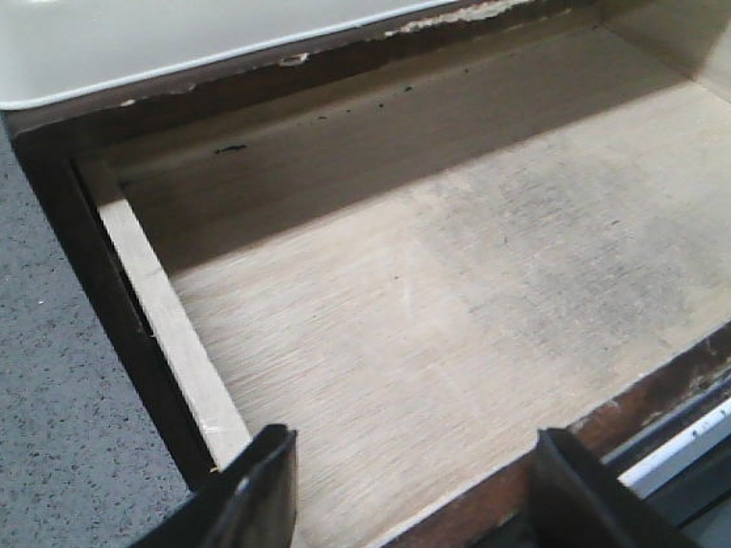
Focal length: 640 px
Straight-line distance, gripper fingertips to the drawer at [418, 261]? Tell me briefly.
16 centimetres, roughly.
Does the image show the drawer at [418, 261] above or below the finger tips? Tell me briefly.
In the image, the drawer at [418, 261] is above the finger tips.
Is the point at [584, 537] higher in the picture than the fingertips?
No.
